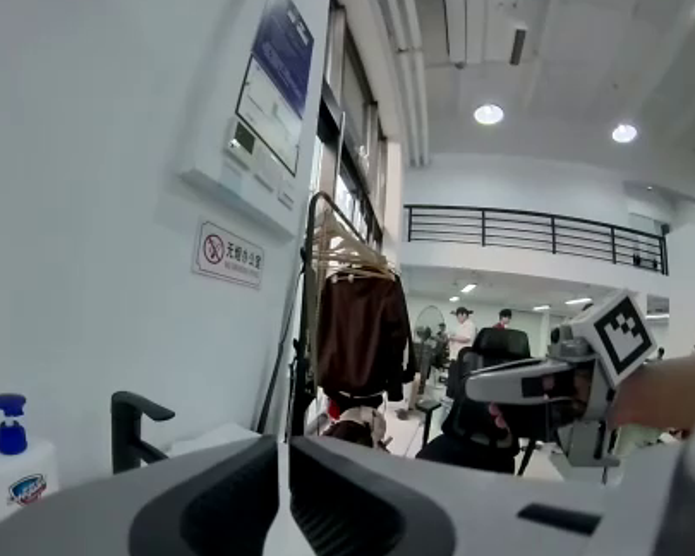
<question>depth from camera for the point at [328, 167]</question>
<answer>2012 millimetres.</answer>
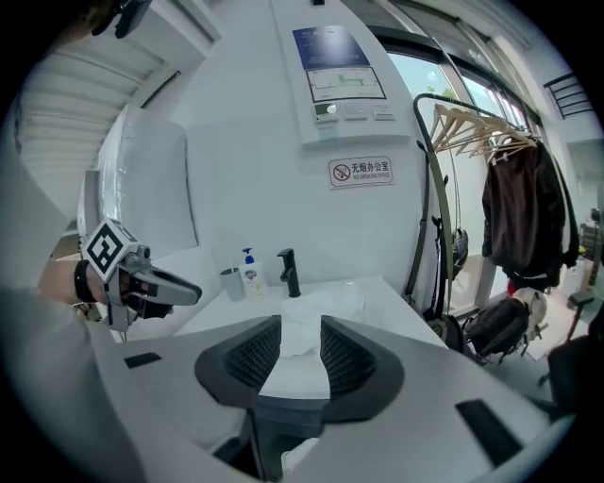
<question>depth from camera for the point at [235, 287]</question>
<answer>500 millimetres.</answer>
